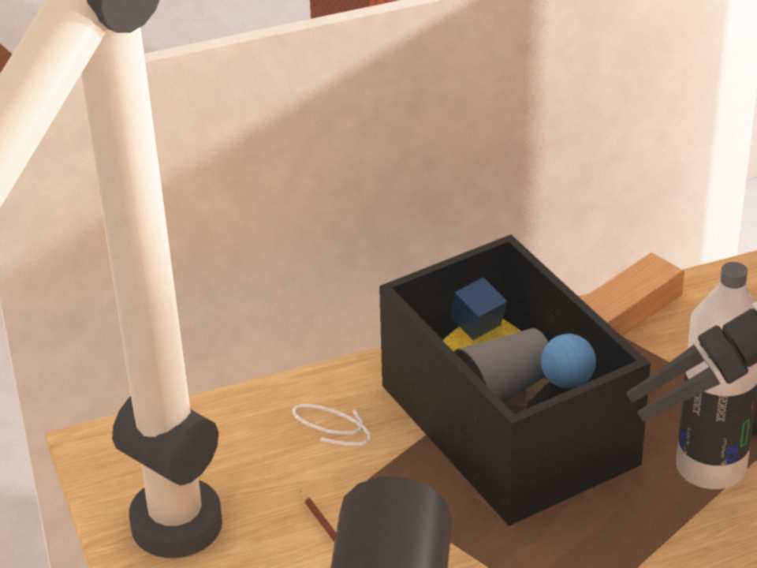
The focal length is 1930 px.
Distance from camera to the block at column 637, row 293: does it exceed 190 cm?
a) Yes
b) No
a) Yes
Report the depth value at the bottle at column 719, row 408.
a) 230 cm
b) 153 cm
a) 230 cm
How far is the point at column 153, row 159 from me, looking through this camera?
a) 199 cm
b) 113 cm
a) 199 cm
